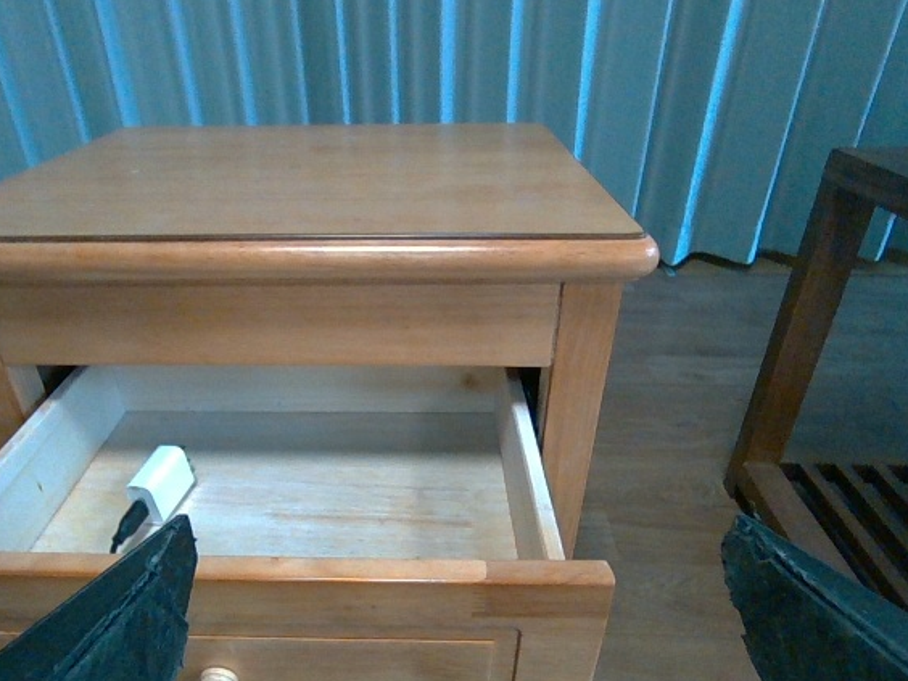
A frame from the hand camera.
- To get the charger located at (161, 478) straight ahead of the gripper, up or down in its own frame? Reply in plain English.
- In the tool frame, the vertical direction toward the charger located at (161, 478) is down.
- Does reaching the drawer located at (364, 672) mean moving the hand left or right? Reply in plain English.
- To center on the drawer located at (364, 672), the arm must translate left.
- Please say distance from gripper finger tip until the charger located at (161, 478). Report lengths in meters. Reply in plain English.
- The charger located at (161, 478) lies roughly 0.388 meters from the fingertips.
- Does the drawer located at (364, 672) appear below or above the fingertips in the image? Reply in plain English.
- In the image, the drawer located at (364, 672) is below the fingertips.
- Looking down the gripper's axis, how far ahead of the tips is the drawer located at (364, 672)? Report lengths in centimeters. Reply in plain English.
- Along the gripper's pointing direction, the drawer located at (364, 672) lies ahead of the fingertips by 12.3 centimeters.
